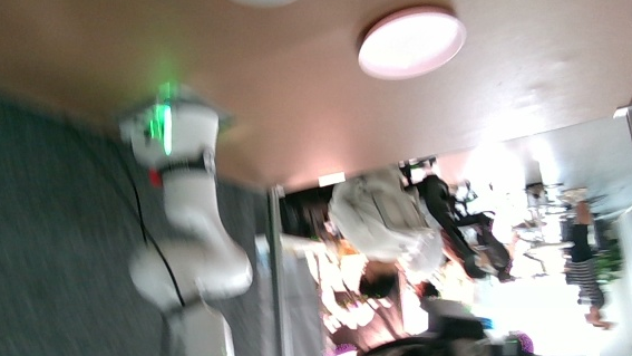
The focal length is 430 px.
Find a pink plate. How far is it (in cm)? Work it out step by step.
Location: (411, 42)
Opposite edges: (358, 53), (465, 31)
Size in the image = √((465 − 358)² + (53 − 31)²) = 109 px
Real size ≈ 18.9 cm
Distance from the camera = focal length × real size / size in the image = 430 × 18.9 / 109 = 74.6 cm
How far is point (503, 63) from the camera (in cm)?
88.0
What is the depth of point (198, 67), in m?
0.79
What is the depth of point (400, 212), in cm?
238.1
